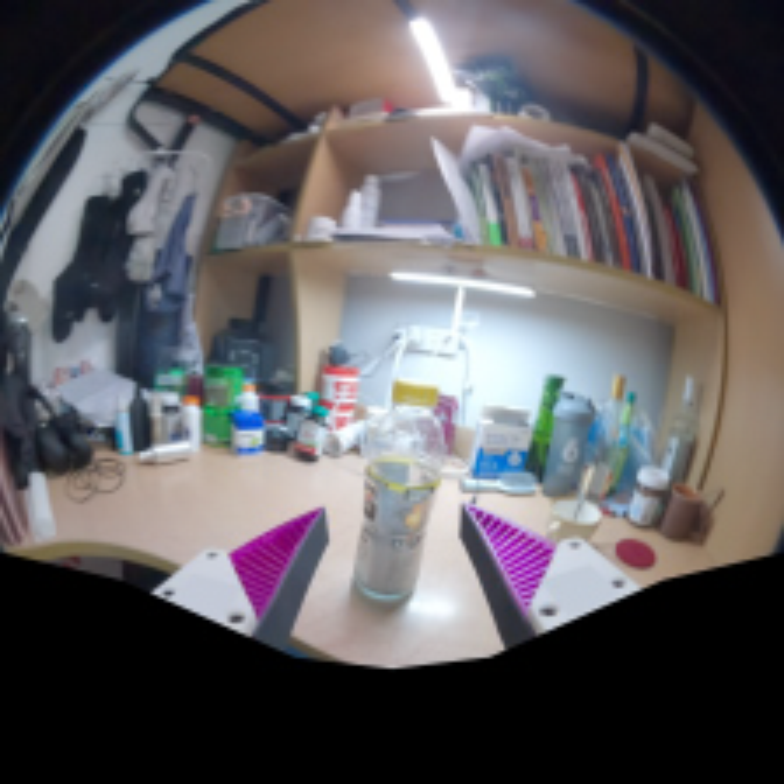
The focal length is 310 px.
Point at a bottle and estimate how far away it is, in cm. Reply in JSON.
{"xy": [404, 449], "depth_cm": 24.8}
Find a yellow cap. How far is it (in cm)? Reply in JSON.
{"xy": [404, 393], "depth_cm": 26.3}
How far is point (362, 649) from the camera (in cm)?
20.0
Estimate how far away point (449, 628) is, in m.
0.237
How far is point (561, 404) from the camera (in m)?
0.568
